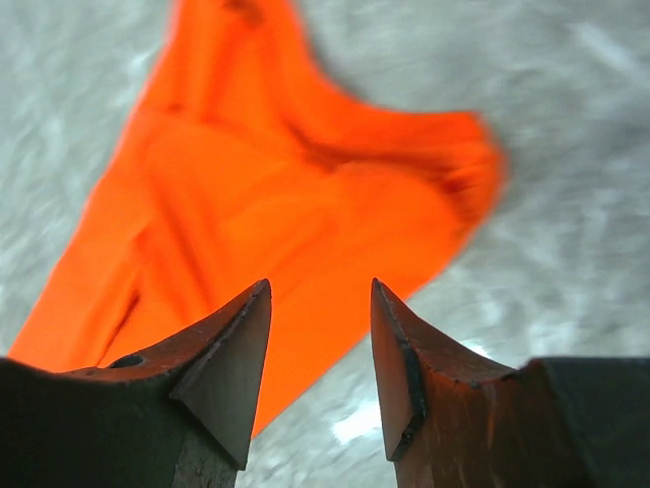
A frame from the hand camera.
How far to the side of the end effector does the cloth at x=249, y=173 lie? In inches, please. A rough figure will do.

Roughly 2 in to the left for the cloth at x=249, y=173.

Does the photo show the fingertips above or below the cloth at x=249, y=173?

In the photo, the fingertips are below the cloth at x=249, y=173.

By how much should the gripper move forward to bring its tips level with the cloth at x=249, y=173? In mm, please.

Around 121 mm forward.

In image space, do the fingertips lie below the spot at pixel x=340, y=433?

No.

